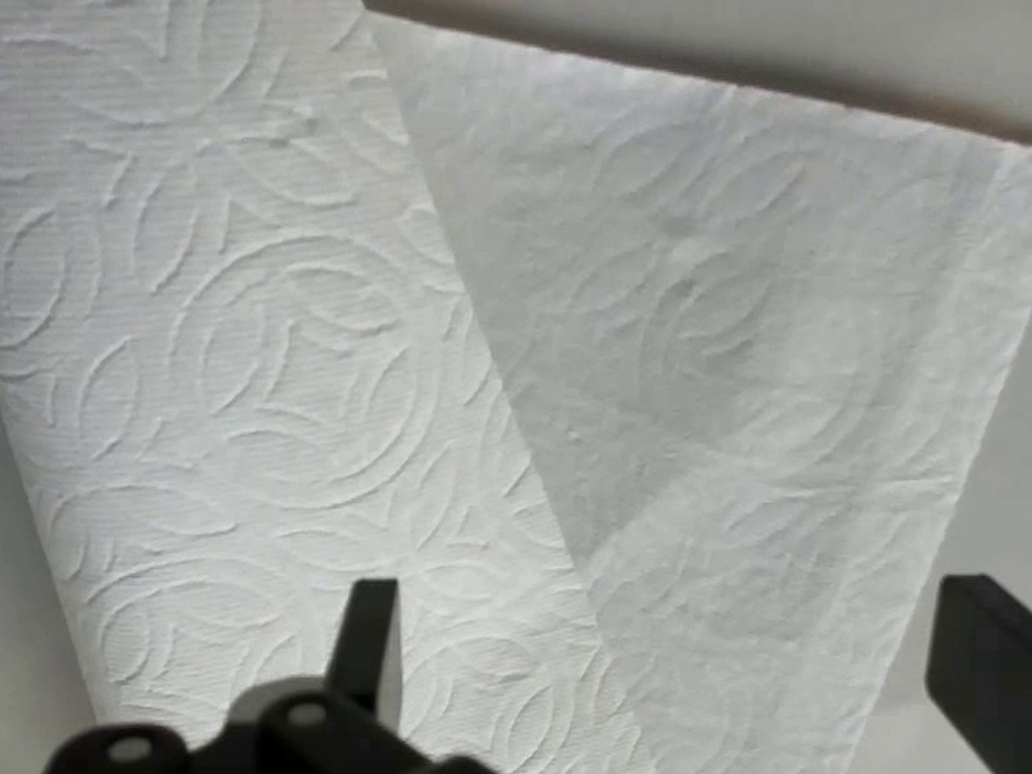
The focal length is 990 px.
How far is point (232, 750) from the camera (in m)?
0.115
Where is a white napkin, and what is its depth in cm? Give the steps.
Location: (752, 259)
Opposite edges: (621, 666), (737, 87)
Span in pixels = √((737 − 621)² + (666 − 87)²) = 591 px
Physical span ≈ 14.8 cm
Depth = focal length × physical span ÷ span in pixels = 990 × 14.8 ÷ 591 = 24.8 cm
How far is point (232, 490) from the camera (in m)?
0.253
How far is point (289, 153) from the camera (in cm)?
21.9
